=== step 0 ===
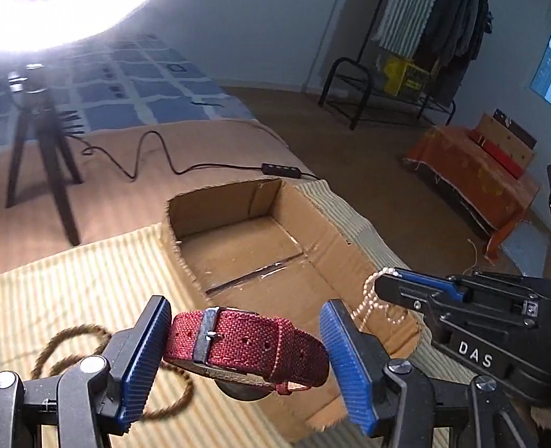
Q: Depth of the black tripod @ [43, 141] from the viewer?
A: Approximately 0.252 m.
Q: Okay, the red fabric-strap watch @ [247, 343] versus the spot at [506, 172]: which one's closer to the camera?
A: The red fabric-strap watch @ [247, 343], by the look of it.
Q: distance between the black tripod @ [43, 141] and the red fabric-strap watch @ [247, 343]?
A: They're about 0.306 m apart.
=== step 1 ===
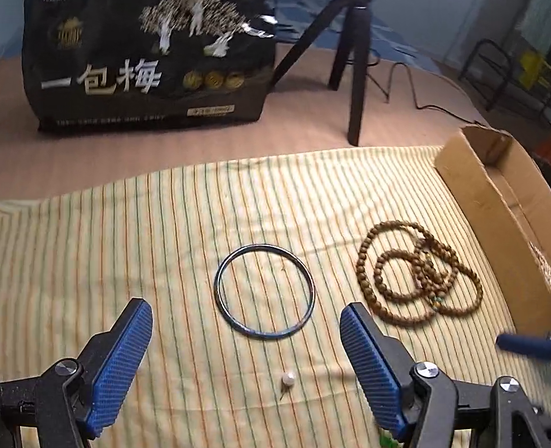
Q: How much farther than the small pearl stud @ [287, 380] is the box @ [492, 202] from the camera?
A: By about 0.088 m.
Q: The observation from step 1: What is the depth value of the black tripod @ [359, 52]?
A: Somewhere near 0.289 m.
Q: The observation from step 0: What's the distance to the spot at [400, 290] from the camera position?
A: I'd say 0.188 m.
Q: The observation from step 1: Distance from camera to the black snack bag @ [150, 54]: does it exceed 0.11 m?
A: Yes
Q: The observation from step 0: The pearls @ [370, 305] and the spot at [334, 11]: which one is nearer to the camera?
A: Pretty sure it's the pearls @ [370, 305].
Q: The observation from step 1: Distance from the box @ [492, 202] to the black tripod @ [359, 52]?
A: That's roughly 0.208 m.
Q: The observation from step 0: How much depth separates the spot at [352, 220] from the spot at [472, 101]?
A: That's about 1.884 m.
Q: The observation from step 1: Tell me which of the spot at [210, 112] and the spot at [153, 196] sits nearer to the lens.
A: The closer one is the spot at [153, 196].
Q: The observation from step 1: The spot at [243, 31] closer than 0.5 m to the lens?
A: Yes
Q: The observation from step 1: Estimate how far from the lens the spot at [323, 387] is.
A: Maybe 0.186 m.
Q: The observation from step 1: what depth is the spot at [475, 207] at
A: I'd say 0.296 m.
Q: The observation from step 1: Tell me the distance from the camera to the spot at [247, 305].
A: Maybe 0.206 m.
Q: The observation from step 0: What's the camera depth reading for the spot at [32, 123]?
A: Roughly 0.239 m.
